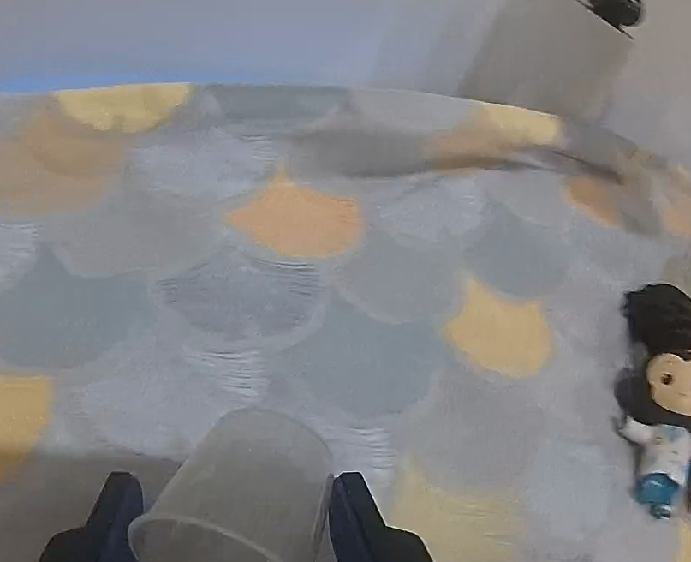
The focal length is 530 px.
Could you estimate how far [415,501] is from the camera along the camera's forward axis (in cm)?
13.6

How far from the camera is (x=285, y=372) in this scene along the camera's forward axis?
14.9 centimetres

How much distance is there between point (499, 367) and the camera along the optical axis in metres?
0.184

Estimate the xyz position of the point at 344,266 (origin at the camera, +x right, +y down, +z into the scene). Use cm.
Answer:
(0.0, -0.5, 18.8)

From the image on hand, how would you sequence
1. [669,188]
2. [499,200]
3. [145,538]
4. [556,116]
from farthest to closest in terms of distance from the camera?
[669,188], [556,116], [499,200], [145,538]

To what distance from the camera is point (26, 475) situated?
0.101 metres

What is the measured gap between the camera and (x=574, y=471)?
16.6 centimetres

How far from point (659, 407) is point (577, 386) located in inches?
1.52

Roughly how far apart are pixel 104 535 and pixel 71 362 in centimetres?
6.1

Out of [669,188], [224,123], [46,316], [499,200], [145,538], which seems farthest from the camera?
[669,188]

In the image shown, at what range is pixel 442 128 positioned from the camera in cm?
23.0

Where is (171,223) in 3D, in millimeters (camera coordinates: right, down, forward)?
(-58, -21, 172)

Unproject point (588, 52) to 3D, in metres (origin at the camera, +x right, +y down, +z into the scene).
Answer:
(0.137, -0.124, 0.246)

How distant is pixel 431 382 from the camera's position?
0.167 meters

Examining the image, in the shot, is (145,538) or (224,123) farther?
(224,123)

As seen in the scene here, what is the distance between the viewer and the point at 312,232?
0.194 meters

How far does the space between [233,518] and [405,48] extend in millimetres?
284

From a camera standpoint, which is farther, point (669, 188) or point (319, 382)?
point (669, 188)

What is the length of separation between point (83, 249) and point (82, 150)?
4.2 cm

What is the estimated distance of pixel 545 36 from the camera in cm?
26.6

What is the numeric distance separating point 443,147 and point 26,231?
17.5 centimetres

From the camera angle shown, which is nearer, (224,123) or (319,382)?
(319,382)

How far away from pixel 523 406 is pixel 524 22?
238mm
